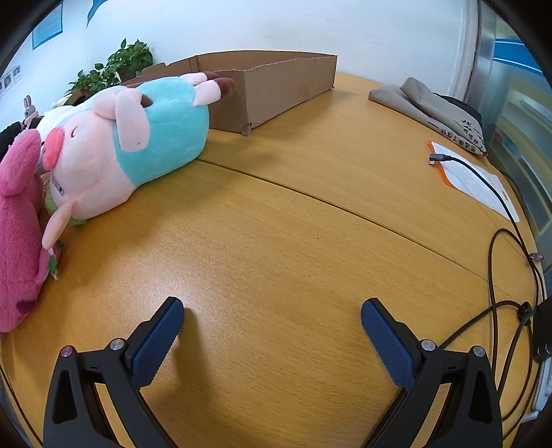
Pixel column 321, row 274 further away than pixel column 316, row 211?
No.
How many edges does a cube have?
12 edges
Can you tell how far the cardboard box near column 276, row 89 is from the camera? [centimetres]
22.3 centimeters from the camera.
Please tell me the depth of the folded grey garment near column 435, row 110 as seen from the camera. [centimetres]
Its depth is about 30.2 centimeters.
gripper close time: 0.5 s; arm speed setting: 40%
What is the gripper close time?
The gripper close time is 0.5 s.
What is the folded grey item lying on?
the table
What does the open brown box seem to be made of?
cardboard
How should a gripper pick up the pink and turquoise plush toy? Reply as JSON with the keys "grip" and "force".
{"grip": "around the body", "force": "gentle"}
